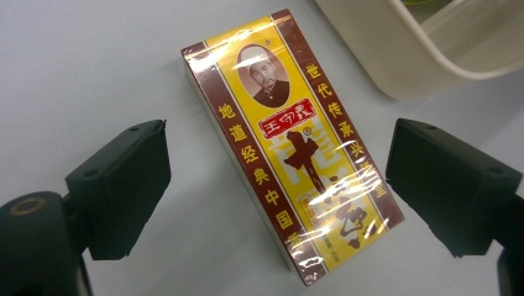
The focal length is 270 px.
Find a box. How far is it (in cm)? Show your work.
Location: (316, 188)
Opposite edges: (231, 30), (353, 254)
Apparent span = √((353 - 231)² + (254 - 30)²) = 255 px
Actual span ≈ 11.9 cm
Depth = focal length · actual span / apparent span = 270 · 11.9 / 255 = 12.6 cm
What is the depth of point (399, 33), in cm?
12.0
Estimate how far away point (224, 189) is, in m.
0.138
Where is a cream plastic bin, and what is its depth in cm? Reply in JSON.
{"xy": [404, 57], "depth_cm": 12.7}
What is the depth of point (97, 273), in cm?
12.0
